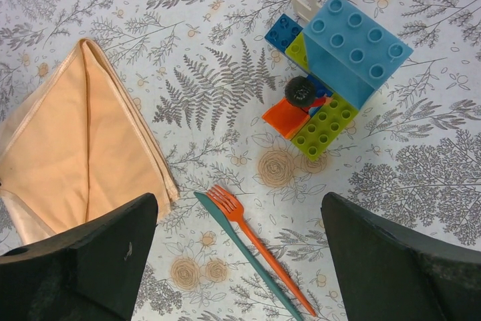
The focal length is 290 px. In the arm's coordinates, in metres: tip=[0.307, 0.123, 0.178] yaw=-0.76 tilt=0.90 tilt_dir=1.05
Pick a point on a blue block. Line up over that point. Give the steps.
Blue block: at (357, 53)
Spot straight below the gripper: (287, 179)
Offset right in the picture ≈ 0.062 m
Offset up in the picture ≈ 0.088 m
Picture right, in the arm's axes = (cos(yaw), sin(yaw)) = (cos(-0.76), sin(-0.76)) = (0.725, -0.689)
Picture up, in the arm's axes = (-sin(yaw), cos(yaw)) = (0.689, 0.725)
Move = offset right × picture right + offset up × picture up = 0.062 × (0.725, -0.689) + 0.088 × (0.689, 0.725) = (0.106, 0.021) m
New position = tip + move = (0.307, 0.123) + (0.106, 0.021) = (0.413, 0.144) m
Length of the move = √(0.106² + 0.021²) = 0.108 m
Lined up to begin with (within 0.02 m)? 0.108 ≥ 0.02, so no
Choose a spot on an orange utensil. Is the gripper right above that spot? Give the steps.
Orange utensil: at (222, 198)
Spot straight below the gripper: (287, 179)
Offset right in the picture ≈ -0.073 m
Offset up in the picture ≈ -0.023 m
Picture right, in the arm's axes = (cos(yaw), sin(yaw)) = (cos(-0.76), sin(-0.76)) = (0.725, -0.689)
Picture up, in the arm's axes = (-sin(yaw), cos(yaw)) = (0.689, 0.725)
Move = offset right × picture right + offset up × picture up = -0.073 × (0.725, -0.689) + (-0.023) × (0.689, 0.725) = (-0.069, 0.034) m
New position = tip + move = (0.307, 0.123) + (-0.069, 0.034) = (0.238, 0.157) m
Length of the move = √((-0.069)² + 0.034²) = 0.077 m
Lined up (within 0.02 m)? 0.077 ≥ 0.02, so no
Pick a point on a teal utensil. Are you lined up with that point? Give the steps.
Teal utensil: at (203, 198)
Spot straight below the gripper: (287, 179)
Offset right in the picture ≈ -0.098 m
Offset up in the picture ≈ -0.024 m
Picture right, in the arm's axes = (cos(yaw), sin(yaw)) = (cos(-0.76), sin(-0.76)) = (0.725, -0.689)
Picture up, in the arm's axes = (-sin(yaw), cos(yaw)) = (0.689, 0.725)
Move = offset right × picture right + offset up × picture up = -0.098 × (0.725, -0.689) + (-0.024) × (0.689, 0.725) = (-0.088, 0.050) m
New position = tip + move = (0.307, 0.123) + (-0.088, 0.050) = (0.219, 0.173) m
Length of the move = √((-0.088)² + 0.050²) = 0.101 m
Lined up (within 0.02 m)? 0.101 ≥ 0.02, so no
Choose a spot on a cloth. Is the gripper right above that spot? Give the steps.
Cloth: at (75, 160)
Spot straight below the gripper: (287, 179)
Offset right in the picture ≈ -0.287 m
Offset up in the picture ≈ 0.023 m
Picture right, in the arm's axes = (cos(yaw), sin(yaw)) = (cos(-0.76), sin(-0.76)) = (0.725, -0.689)
Picture up, in the arm's axes = (-sin(yaw), cos(yaw)) = (0.689, 0.725)
Move = offset right × picture right + offset up × picture up = -0.287 × (0.725, -0.689) + 0.023 × (0.689, 0.725) = (-0.192, 0.214) m
New position = tip + move = (0.307, 0.123) + (-0.192, 0.214) = (0.115, 0.337) m
Length of the move = √((-0.192)² + 0.214²) = 0.288 m
Lined up (within 0.02 m)? 0.288 ≥ 0.02, so no
